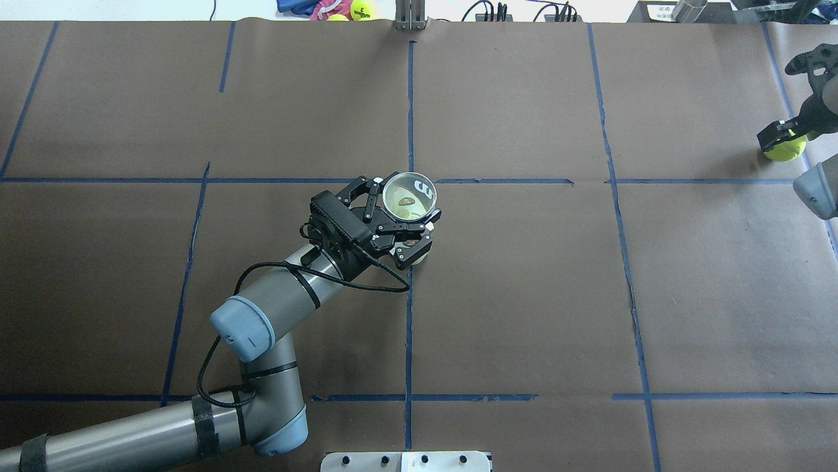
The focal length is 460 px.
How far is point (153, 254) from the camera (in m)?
0.839
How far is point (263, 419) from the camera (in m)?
0.595
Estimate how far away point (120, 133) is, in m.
0.931
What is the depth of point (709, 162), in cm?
91.7
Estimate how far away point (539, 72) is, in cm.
98.9
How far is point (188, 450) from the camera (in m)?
0.555
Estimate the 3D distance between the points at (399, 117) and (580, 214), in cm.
41.1
